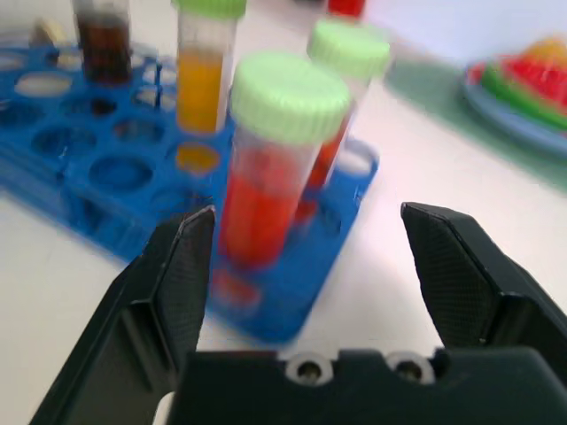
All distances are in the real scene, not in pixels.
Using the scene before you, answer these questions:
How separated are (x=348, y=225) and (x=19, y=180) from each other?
17.0 cm

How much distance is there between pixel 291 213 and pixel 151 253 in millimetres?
65

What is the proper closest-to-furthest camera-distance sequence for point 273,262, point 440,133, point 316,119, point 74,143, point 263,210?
1. point 316,119
2. point 263,210
3. point 273,262
4. point 74,143
5. point 440,133

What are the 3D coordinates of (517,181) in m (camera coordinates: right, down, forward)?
(0.228, -0.027, 0.334)

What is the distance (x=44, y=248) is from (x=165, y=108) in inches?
4.21

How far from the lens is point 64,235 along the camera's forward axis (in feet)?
0.622

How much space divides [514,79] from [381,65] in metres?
0.331

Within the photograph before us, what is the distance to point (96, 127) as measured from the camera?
19.0cm

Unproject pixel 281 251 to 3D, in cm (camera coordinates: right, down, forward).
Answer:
(0.0, 1.8, 15.0)

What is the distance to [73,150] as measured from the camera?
0.178m

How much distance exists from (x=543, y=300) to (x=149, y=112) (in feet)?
0.691

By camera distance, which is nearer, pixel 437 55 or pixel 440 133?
pixel 440 133

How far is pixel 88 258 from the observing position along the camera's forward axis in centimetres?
18.3

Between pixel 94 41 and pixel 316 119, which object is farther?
pixel 94 41

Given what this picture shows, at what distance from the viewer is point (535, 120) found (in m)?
0.364

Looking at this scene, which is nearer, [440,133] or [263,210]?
[263,210]

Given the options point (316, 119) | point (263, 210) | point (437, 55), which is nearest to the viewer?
point (316, 119)

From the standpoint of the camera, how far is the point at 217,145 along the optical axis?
8.06 inches

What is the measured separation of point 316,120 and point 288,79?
1.4 cm

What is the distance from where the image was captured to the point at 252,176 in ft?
0.362

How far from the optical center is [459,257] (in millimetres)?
73

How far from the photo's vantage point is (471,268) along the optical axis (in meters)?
0.069

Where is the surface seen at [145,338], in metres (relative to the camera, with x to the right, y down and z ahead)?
(-0.025, 0.024, 0.065)
